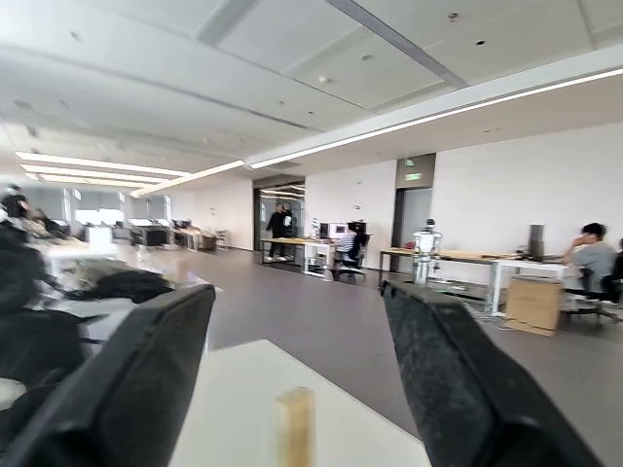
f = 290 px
Give me the depth of the point at (x=457, y=409). about 6.0 cm
please estimate depth for the point at (x=411, y=305) about 7.8 cm
which is nearer, the point at (x=518, y=417) or the point at (x=183, y=331) the point at (x=518, y=417)
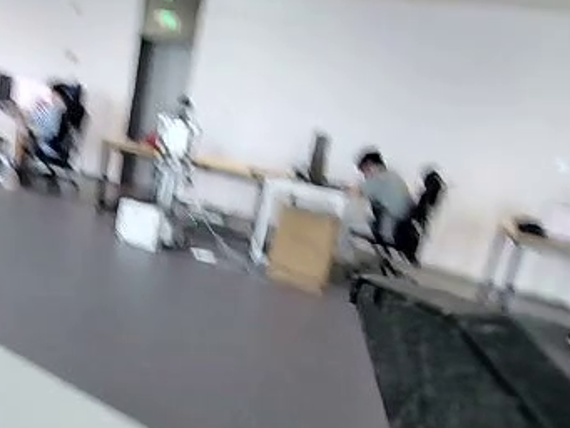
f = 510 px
Give me the depth of the point at (x=413, y=325). about 8.3 cm
please estimate depth for the point at (x=390, y=353) about 8.9 cm
which is nearer, the point at (x=368, y=293) or the point at (x=97, y=410) the point at (x=368, y=293)
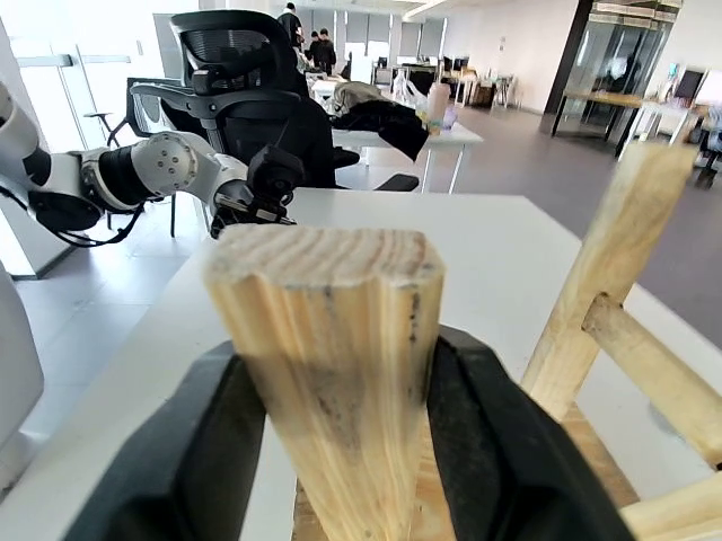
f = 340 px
Give me the depth of the point at (x=651, y=342). about 14.8 cm
please estimate depth for the point at (x=649, y=372) about 14.7 cm
which is nearer, the point at (x=227, y=411) or the point at (x=44, y=477) the point at (x=227, y=411)
